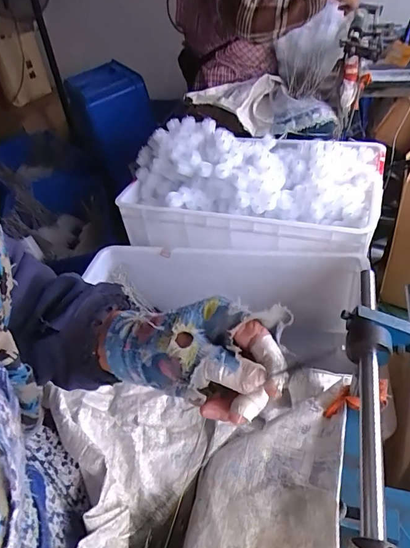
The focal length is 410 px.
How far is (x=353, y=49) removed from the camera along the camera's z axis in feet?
3.683

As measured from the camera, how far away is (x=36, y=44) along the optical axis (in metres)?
2.405

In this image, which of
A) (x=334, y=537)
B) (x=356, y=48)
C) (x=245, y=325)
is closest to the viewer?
(x=245, y=325)

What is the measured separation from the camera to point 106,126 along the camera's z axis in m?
1.706

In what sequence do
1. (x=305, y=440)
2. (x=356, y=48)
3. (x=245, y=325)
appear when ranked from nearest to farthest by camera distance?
(x=245, y=325) → (x=305, y=440) → (x=356, y=48)

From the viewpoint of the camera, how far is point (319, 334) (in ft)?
3.337

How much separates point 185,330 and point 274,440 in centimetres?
22.4

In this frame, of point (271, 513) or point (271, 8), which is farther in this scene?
point (271, 8)

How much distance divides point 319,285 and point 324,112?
65.0cm

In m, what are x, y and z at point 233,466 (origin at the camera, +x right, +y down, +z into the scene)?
(0.029, 0.194, 0.416)

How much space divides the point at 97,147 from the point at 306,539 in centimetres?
173.4

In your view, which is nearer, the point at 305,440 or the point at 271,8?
the point at 305,440

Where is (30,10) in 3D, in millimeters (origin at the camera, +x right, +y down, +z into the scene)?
(-955, -1441, 2256)

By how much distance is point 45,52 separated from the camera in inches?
95.57

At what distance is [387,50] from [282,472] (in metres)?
1.179

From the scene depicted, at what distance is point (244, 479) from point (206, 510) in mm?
46

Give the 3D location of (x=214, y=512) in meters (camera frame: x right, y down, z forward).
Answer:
(0.009, 0.223, 0.384)

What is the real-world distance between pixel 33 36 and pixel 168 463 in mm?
2653

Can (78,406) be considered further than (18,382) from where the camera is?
Yes

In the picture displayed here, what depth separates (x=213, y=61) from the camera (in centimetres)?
134.5

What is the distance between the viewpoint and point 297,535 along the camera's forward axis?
0.357m

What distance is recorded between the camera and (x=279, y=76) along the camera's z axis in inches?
51.88

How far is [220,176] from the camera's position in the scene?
0.992 metres
